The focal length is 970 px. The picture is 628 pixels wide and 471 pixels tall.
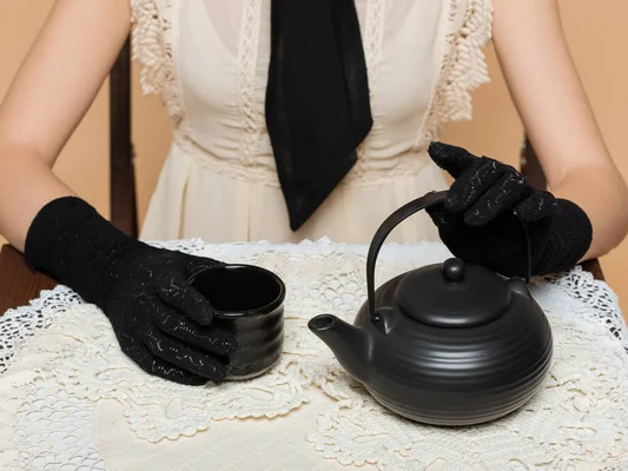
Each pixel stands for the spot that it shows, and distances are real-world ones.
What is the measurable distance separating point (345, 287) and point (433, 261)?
13 centimetres

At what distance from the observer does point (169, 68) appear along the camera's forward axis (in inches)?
57.5

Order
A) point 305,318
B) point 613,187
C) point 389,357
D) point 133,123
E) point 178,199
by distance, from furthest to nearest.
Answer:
point 133,123
point 178,199
point 613,187
point 305,318
point 389,357

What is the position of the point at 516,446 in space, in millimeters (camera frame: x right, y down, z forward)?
(169, 177, 805)

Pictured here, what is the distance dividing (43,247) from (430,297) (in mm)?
516

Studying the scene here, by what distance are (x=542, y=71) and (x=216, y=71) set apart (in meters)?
0.47

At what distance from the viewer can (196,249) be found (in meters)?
1.18

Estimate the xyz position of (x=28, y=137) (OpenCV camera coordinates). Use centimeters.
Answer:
(-39, -14, 133)

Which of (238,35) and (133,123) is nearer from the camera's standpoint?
(238,35)

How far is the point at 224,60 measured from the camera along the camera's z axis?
55.7 inches

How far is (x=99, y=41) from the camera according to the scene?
139cm

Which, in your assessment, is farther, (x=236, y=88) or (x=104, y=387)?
(x=236, y=88)

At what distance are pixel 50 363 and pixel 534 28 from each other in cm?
83

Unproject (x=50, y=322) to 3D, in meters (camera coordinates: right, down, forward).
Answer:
(-0.27, 0.09, 1.00)

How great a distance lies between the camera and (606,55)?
2575mm

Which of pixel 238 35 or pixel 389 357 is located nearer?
pixel 389 357

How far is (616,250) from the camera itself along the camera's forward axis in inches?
98.5

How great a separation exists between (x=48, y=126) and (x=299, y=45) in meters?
0.37

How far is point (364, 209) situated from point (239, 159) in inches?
8.3

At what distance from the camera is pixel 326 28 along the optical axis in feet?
4.46

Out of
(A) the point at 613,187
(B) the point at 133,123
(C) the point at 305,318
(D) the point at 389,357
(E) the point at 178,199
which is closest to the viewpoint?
(D) the point at 389,357

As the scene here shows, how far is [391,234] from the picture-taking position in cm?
155

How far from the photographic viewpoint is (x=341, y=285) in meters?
1.07
